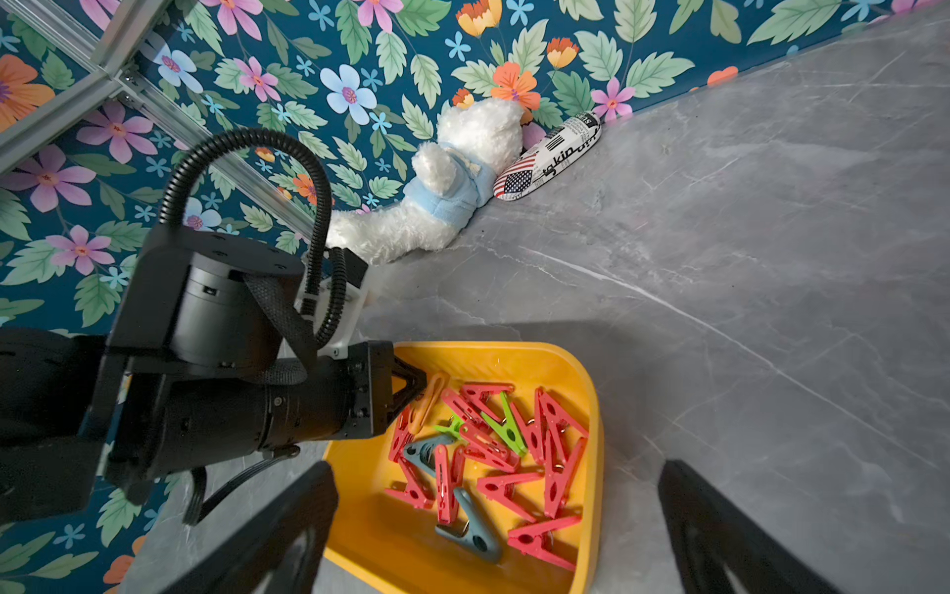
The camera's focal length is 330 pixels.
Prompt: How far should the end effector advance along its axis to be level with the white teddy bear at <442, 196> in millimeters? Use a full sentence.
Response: The forward offset of the white teddy bear at <442, 196> from the gripper's fingertips along the approach axis is 347 millimeters.

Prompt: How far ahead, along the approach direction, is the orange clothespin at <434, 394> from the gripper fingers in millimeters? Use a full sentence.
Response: The orange clothespin at <434, 394> lies ahead of the gripper tips, along the gripper axis, by 195 millimeters.

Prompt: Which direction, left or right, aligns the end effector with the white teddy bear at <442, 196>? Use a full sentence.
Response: With respect to the fingers, the white teddy bear at <442, 196> is located on the left.

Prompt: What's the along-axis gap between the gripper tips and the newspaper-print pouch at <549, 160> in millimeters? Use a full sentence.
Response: Along the tool axis, the newspaper-print pouch at <549, 160> sits beyond the tool tip by 387 millimeters.

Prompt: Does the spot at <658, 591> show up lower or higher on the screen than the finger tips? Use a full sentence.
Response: In the picture, the spot at <658, 591> appears lower than the finger tips.

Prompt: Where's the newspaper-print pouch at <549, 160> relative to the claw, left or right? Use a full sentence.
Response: The side of the gripper that the newspaper-print pouch at <549, 160> is on is the right.

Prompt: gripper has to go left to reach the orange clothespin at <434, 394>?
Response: yes

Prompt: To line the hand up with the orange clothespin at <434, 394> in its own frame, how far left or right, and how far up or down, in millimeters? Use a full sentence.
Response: In the tool frame, pointing the fingers straight at the orange clothespin at <434, 394> calls for a shift of 57 millimeters to the left and 152 millimeters down.

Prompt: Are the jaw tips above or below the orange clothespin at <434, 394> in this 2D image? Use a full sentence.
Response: In the 2D image, the jaw tips are below the orange clothespin at <434, 394>.

